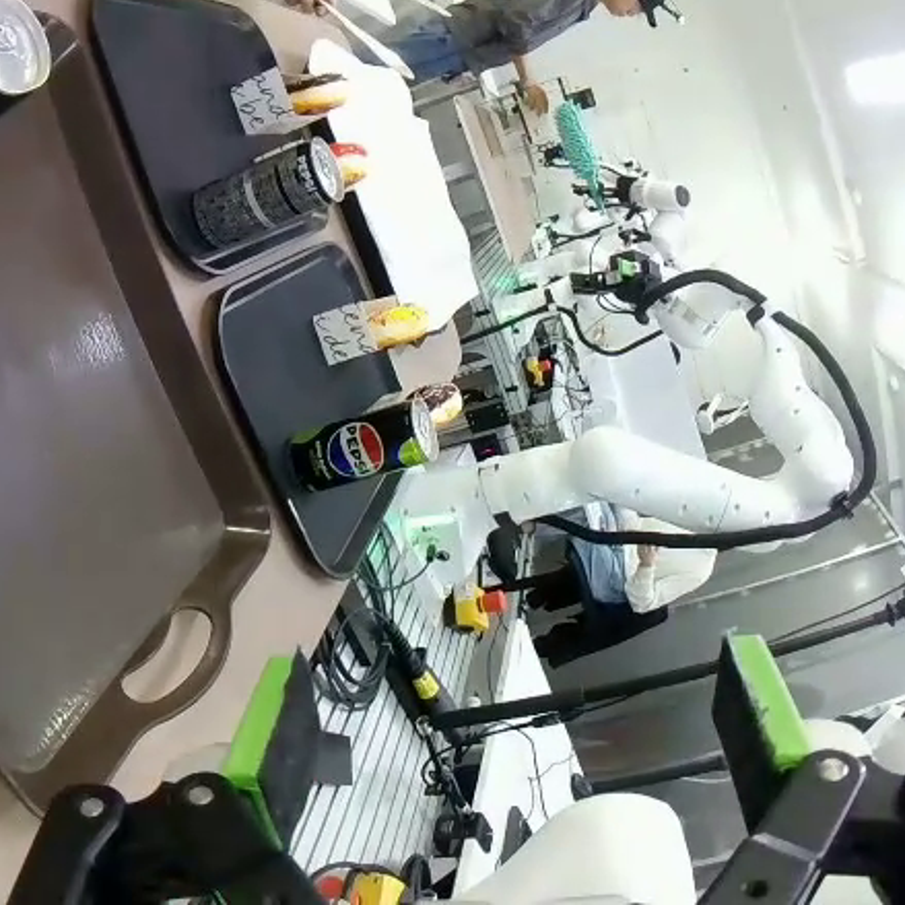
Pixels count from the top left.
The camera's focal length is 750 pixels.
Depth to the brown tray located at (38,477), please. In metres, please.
Roughly 0.338 m from the viewpoint.

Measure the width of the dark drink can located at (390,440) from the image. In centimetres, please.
I'd say 4.7 cm.

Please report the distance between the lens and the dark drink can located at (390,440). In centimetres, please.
Its depth is about 58.8 cm.

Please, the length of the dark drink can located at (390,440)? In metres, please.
close to 0.118 m

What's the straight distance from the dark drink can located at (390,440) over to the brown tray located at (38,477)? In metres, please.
Just about 0.297 m.

